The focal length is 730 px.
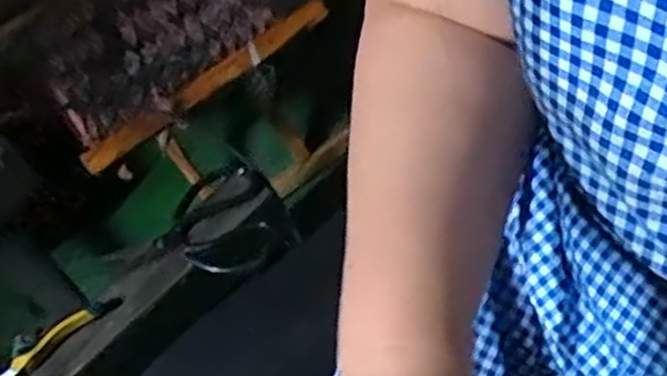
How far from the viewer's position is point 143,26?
91.2cm

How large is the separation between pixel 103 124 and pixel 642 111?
2.300 feet

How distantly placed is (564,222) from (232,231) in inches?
20.03

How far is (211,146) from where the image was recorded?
3.531ft

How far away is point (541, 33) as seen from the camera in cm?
25.8

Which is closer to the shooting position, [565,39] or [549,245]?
[565,39]

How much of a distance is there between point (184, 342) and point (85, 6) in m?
0.54

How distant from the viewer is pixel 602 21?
0.752 feet

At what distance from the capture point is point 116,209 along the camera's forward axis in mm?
1147

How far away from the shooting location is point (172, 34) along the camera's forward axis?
906 mm

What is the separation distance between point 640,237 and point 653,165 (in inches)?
2.04

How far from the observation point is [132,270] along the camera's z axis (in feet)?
2.82

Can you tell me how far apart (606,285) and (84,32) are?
71.6 cm

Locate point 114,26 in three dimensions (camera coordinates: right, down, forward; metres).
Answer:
(-0.263, -0.195, 0.907)

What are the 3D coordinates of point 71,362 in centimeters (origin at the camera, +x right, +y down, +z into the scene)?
(-29.0, 19.4, 82.6)

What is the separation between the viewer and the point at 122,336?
84.1 centimetres

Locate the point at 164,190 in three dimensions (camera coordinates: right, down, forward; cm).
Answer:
(-26.8, 0.4, 118.5)

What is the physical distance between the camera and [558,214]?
1.444ft

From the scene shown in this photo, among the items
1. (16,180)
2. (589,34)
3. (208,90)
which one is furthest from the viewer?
(16,180)

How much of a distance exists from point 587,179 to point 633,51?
7.9 centimetres

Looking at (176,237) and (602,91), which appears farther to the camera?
(176,237)

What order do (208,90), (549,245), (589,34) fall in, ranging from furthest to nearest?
(208,90) > (549,245) > (589,34)
